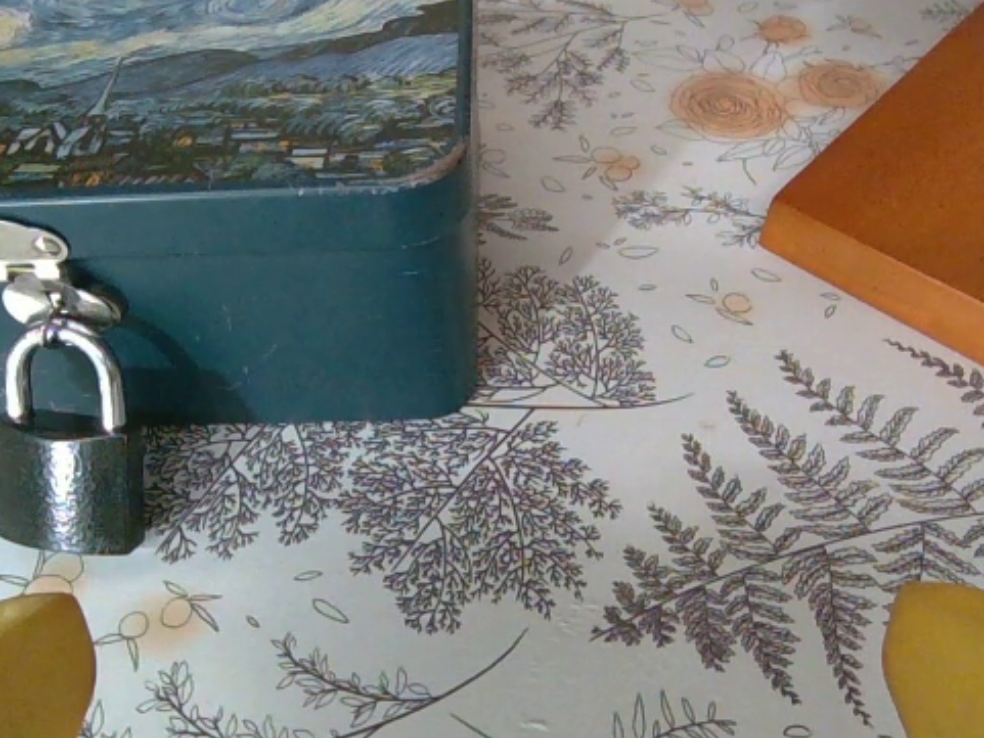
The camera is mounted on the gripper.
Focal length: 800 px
In the hand cam, gripper up or down to aim squarely at the metal latch at (13, 250)? Return JSON.
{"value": "up"}

Is the gripper's aim off the blue painted tin box at (248, 297) by no more than 3 cm? Return JSON.
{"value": false}

How far forward of the tool tip is the metal latch at (13, 250), along the tool axis (centimeters)? Round it. Return JSON.
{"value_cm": 7}

Is the padlock at (68, 450) less than 20 cm from where the fingers end? Return JSON.
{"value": true}

